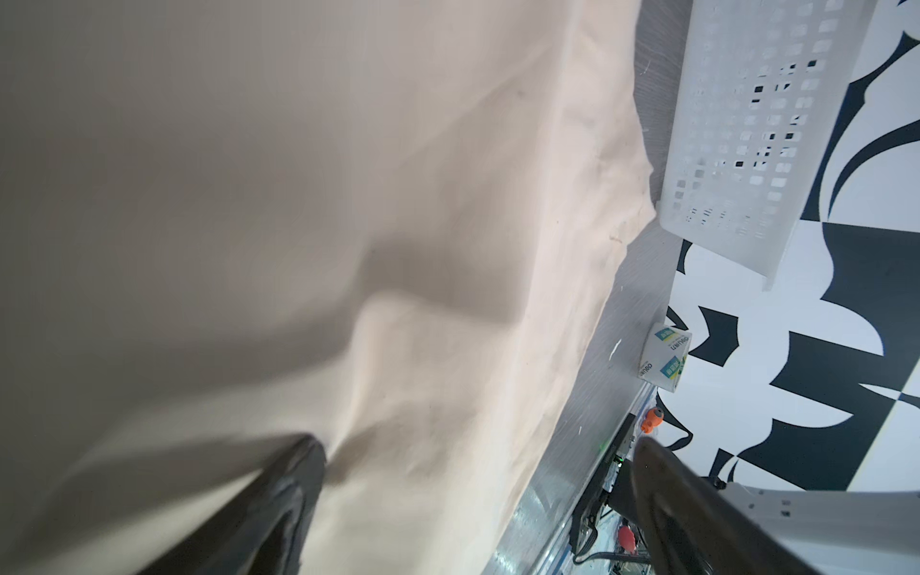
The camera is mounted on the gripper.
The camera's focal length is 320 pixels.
1. How far do I need to slide sideways to line up with the white perforated basket seen at (746,125)? In mm, please.
Right by 214 millimetres.
2. How far in the gripper's pointing direction does the white perforated basket seen at (746,125) lie beyond the fingertips? In mm, please.
Approx. 204 millimetres.
